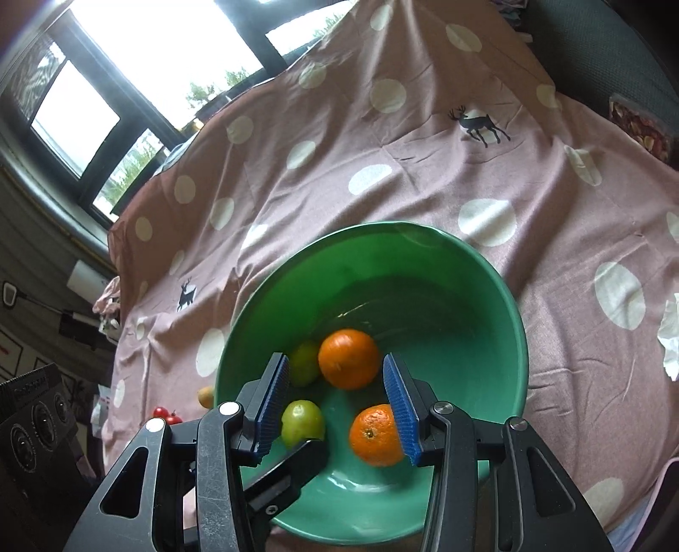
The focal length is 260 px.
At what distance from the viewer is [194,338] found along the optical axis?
1.185ft

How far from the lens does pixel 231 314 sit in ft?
1.09

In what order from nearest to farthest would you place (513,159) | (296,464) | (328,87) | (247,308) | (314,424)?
(296,464) → (314,424) → (247,308) → (513,159) → (328,87)

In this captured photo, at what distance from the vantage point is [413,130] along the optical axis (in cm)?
35.5

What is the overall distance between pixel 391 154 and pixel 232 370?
0.36 m

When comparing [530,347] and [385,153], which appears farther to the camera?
[385,153]

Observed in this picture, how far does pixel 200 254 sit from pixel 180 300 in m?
0.11

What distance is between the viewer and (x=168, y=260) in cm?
59.1

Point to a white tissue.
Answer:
(671, 336)

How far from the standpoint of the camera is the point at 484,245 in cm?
21.9

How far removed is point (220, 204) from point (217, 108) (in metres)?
0.92

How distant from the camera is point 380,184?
0.31m

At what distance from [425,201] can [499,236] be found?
0.10 meters

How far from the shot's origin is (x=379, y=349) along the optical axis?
21.4 cm

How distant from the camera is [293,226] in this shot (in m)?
0.37

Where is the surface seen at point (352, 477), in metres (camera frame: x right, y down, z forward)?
(0.011, 0.143, 0.164)

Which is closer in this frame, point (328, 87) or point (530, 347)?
point (530, 347)

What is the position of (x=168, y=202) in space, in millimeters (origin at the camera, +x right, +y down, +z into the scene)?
(-434, -227, 540)
